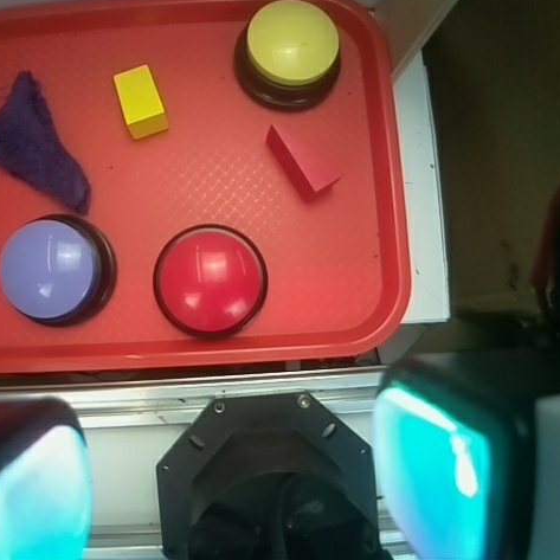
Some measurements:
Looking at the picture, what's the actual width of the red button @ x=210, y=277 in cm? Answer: 8.5
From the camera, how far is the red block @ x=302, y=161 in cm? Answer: 29.5
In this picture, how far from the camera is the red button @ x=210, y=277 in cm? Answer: 27.9
